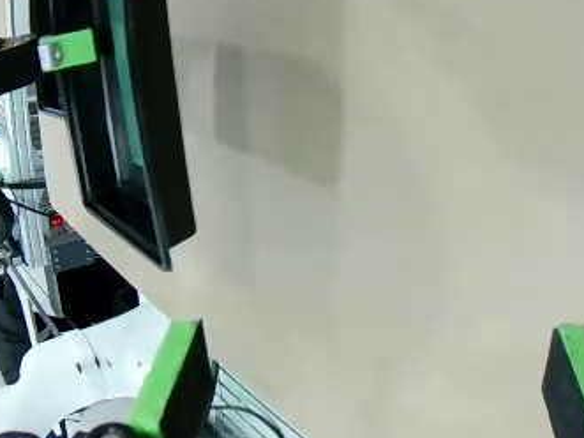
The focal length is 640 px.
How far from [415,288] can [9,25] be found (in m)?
1.592

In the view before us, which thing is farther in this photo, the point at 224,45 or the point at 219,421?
the point at 219,421

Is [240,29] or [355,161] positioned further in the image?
[240,29]

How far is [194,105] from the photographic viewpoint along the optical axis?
489 mm

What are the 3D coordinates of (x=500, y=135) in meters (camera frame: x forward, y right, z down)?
(0.268, 0.092, -0.037)

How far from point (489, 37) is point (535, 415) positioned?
0.185 metres

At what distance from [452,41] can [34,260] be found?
6.176 feet

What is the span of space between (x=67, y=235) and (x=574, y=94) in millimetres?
1971

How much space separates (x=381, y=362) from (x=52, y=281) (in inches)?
80.32

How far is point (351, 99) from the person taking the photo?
0.340m

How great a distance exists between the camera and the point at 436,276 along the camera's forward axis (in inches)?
12.68

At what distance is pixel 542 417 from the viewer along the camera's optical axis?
0.936 feet

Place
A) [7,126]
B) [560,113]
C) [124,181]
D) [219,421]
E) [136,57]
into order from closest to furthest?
[560,113] → [136,57] → [124,181] → [219,421] → [7,126]

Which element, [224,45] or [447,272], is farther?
[224,45]

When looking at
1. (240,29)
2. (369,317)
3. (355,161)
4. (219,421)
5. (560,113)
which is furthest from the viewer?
(219,421)

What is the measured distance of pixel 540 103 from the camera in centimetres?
24.6

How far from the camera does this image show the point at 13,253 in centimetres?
200.6

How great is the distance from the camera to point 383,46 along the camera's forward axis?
1.025 feet

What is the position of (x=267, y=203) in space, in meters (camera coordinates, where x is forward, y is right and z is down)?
(0.435, -0.017, -0.010)

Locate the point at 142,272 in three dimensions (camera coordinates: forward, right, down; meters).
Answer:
(0.668, -0.162, 0.059)

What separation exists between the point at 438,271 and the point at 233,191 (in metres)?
0.196

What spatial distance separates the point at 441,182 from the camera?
0.995 ft

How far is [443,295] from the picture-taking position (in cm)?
32.1
